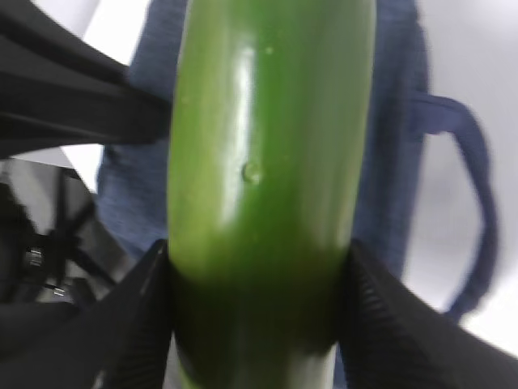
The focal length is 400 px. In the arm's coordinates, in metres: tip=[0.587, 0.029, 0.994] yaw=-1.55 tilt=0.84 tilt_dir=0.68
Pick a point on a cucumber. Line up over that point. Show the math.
Cucumber: at (267, 162)
Spot straight below the gripper: (257, 263)
Offset right in the picture ≈ 0.025 m
Offset up in the picture ≈ 0.021 m
Picture right, in the arm's axes = (cos(yaw), sin(yaw)) = (cos(-1.55), sin(-1.55)) = (0.021, -1.000)
Picture up, in the arm's axes = (-sin(yaw), cos(yaw)) = (1.000, 0.021)
Move = offset right · picture right + offset up · picture up = 0.025 · (0.021, -1.000) + 0.021 · (1.000, 0.021) = (0.022, -0.025) m
Goal = tip + move = (0.587, 0.029) + (0.022, -0.025) = (0.609, 0.004) m
Distance to move = √(0.022² + (-0.025)²) = 0.033 m
Lined up already (within 0.02 m)? 0.033 ≥ 0.02, so no
